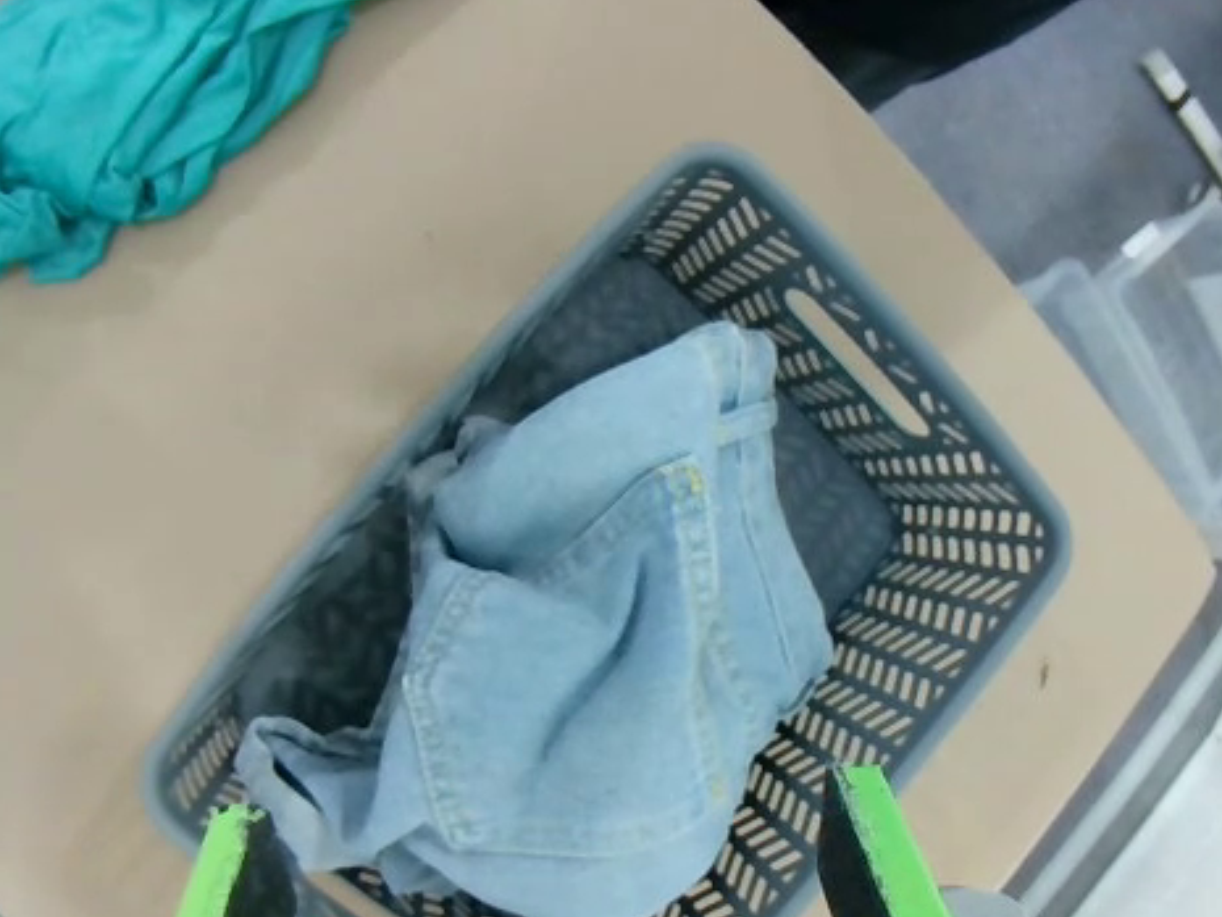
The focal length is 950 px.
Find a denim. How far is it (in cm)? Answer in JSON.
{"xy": [618, 629], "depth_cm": 30.7}
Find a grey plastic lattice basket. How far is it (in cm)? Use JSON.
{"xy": [928, 537], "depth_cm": 44.3}
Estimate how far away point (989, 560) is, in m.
0.400
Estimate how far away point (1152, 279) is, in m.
1.531
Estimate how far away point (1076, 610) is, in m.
0.521
